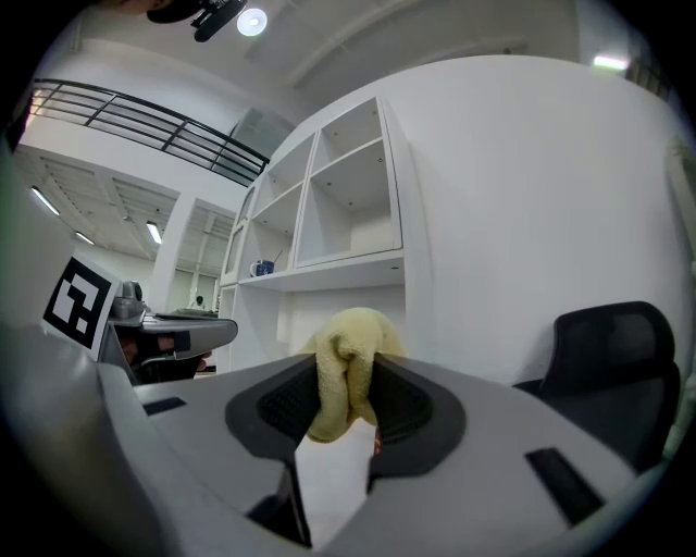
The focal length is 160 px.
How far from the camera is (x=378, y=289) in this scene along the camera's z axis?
1.733 ft

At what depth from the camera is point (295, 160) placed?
70.9cm

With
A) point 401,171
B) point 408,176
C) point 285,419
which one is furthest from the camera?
point 408,176

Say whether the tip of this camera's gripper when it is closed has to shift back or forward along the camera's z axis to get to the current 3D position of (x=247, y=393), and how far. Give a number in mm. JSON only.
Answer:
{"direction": "back", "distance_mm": 58}

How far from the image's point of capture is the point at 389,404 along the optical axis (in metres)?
0.080

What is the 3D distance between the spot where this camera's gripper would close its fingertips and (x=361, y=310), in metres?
0.033

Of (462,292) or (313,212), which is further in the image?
(313,212)

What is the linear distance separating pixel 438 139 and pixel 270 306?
1026mm

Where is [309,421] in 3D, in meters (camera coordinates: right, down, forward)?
(-0.026, 0.097, 0.085)

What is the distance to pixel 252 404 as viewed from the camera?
0.141ft

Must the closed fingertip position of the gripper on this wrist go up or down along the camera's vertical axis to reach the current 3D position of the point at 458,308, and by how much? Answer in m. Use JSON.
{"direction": "down", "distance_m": 0.031}

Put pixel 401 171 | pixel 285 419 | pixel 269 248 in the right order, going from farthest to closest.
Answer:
pixel 269 248 > pixel 401 171 > pixel 285 419

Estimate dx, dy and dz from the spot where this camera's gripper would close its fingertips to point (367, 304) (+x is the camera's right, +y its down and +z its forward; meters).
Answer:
(0.066, 0.045, 0.437)

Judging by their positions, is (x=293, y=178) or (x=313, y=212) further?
(x=293, y=178)

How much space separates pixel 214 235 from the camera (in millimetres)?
2495

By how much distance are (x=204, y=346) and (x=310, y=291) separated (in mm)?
598

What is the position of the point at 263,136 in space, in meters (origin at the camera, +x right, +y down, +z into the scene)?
(-1.764, -2.849, 2.532)

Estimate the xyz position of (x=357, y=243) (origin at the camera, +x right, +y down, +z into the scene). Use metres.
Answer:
(0.029, -0.121, 0.612)

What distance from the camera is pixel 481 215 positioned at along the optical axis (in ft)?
1.205

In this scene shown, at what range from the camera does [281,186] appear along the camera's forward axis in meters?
0.859

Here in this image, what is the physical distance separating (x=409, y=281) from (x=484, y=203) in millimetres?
383

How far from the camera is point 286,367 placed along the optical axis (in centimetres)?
8.1

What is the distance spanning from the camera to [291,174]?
799 millimetres

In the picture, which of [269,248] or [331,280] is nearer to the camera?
[331,280]

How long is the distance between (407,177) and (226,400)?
419mm

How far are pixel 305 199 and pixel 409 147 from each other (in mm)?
489

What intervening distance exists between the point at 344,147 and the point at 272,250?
605mm
